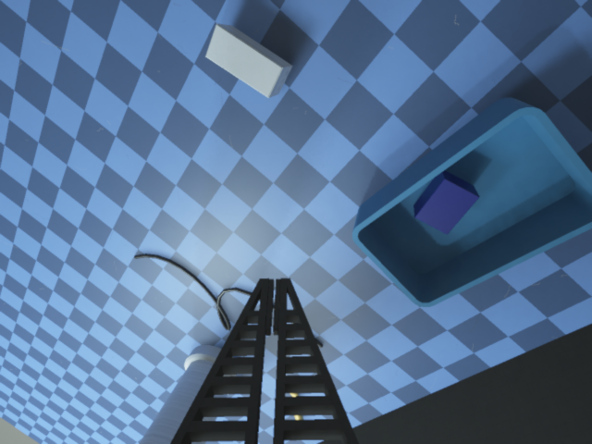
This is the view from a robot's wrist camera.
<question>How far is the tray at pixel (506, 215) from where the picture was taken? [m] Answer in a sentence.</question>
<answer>Looking through the camera, the tray at pixel (506, 215) is about 0.290 m away.</answer>
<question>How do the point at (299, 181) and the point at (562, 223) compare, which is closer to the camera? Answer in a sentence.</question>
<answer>Comparing how far the point at (299, 181) and the point at (562, 223) are from the camera, the nearer is the point at (562, 223).</answer>
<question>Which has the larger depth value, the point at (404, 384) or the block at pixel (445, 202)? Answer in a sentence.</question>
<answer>Between the point at (404, 384) and the block at pixel (445, 202), the one lying at greater depth is the point at (404, 384).</answer>
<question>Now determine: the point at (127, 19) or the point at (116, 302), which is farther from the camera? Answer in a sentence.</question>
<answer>Depth comparison of the point at (127, 19) and the point at (116, 302): the farther is the point at (116, 302).</answer>
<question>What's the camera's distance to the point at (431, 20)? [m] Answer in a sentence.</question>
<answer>Relative to the camera, the point at (431, 20) sits at a depth of 0.244 m.</answer>
